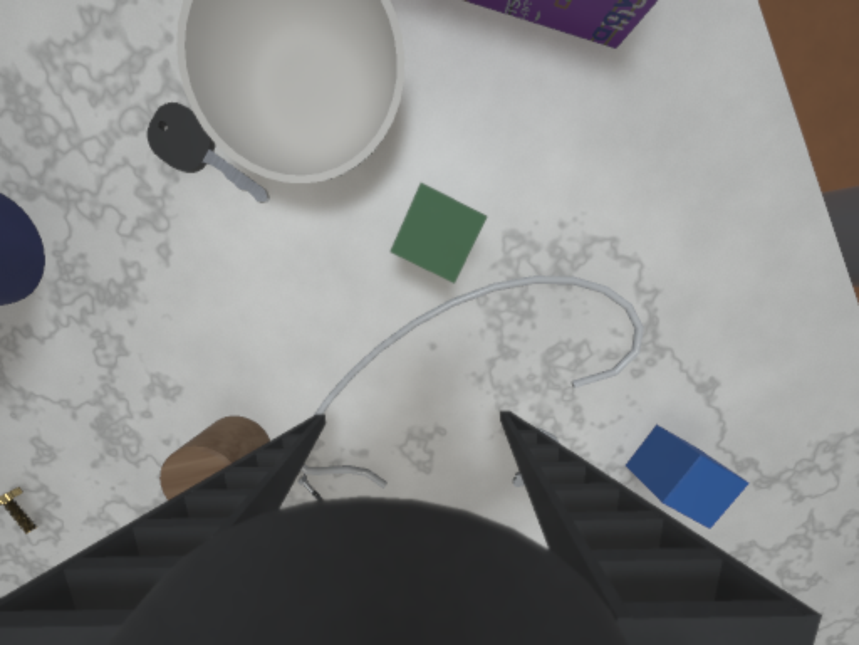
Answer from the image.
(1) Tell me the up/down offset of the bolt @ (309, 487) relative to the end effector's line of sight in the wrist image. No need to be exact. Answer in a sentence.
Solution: The up/down offset of the bolt @ (309, 487) from the tool axis, in the gripper's frame, is 5 centimetres down.
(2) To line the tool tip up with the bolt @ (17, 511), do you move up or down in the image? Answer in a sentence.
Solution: In this camera frame, the fingers aim at the bolt @ (17, 511) once they move down.
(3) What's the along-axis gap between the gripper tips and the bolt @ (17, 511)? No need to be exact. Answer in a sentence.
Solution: For the fingertips to be even with the bolt @ (17, 511), the arm must advance 1 centimetre.
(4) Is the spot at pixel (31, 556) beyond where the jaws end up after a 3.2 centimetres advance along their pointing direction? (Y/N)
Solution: N
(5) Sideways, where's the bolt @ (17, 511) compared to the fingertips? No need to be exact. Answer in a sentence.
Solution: To be in line with the bolt @ (17, 511), the fingertips should slide 22 centimetres to the left.
